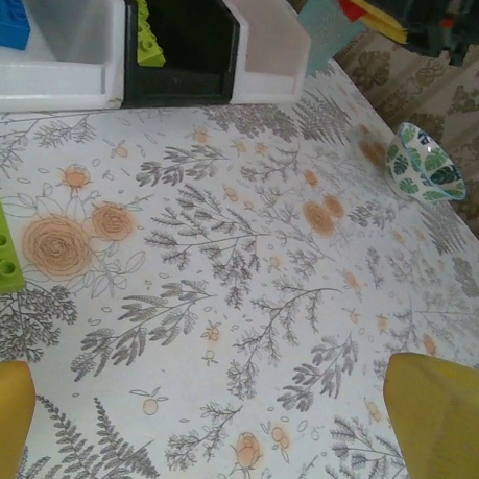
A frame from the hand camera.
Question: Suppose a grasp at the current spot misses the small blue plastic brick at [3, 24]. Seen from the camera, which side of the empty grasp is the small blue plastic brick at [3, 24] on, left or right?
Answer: Left

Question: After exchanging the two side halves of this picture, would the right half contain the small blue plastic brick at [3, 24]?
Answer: Yes

